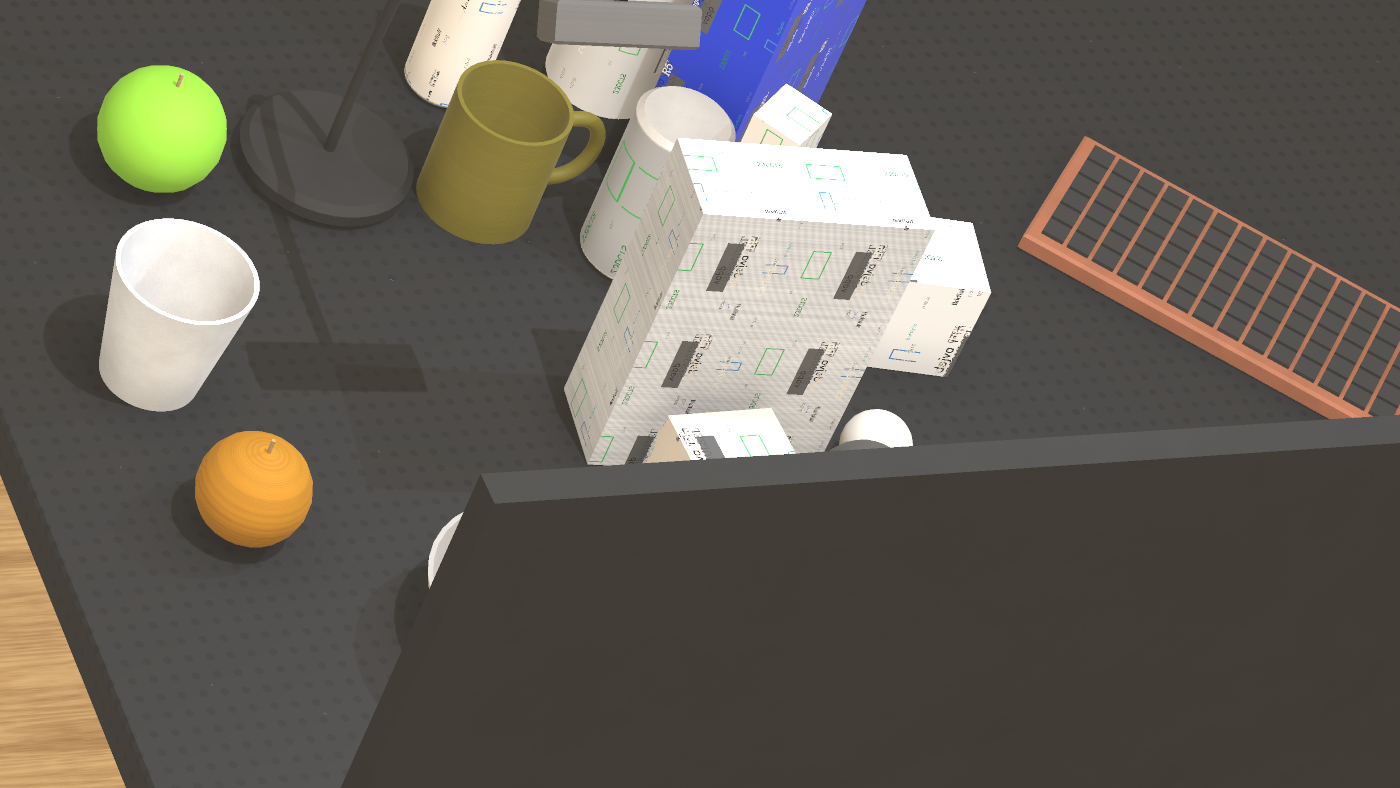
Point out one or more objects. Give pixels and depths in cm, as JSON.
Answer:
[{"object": "mug", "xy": [501, 151], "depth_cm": 358.2}, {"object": "keyboard", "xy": [1220, 285], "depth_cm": 382.9}]

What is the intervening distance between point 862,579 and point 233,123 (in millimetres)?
805

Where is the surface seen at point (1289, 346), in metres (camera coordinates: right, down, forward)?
(0.392, -0.032, 3.809)

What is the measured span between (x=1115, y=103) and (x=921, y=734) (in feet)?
3.095

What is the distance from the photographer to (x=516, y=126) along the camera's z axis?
3.662 metres

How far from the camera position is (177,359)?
3391 mm

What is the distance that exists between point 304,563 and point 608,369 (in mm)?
242

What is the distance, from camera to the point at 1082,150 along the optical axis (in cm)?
388.7

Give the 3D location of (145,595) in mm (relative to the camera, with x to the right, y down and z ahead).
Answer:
(-322, 117, 3322)

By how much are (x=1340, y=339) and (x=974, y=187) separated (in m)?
0.266

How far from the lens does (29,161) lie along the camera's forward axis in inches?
139.72

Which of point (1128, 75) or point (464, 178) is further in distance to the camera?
point (1128, 75)

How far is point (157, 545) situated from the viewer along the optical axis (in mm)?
3354

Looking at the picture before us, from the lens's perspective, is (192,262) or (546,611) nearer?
(546,611)

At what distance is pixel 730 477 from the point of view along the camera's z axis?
2881 millimetres

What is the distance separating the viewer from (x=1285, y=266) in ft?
12.691

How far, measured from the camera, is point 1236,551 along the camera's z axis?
3.097 m

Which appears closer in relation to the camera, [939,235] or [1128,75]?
[939,235]
